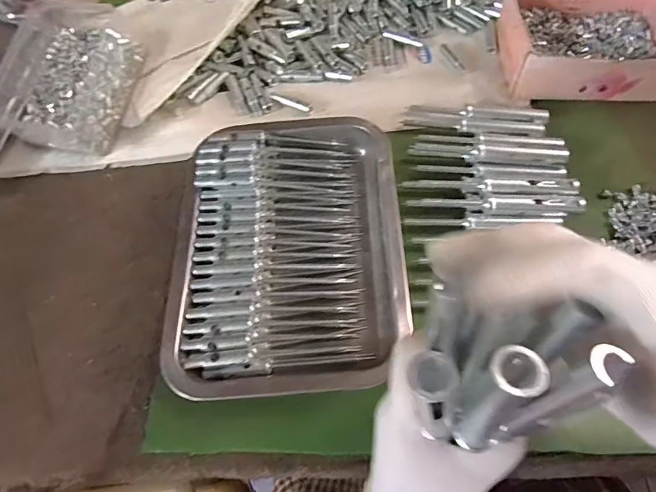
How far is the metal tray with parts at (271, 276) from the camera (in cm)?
35.3
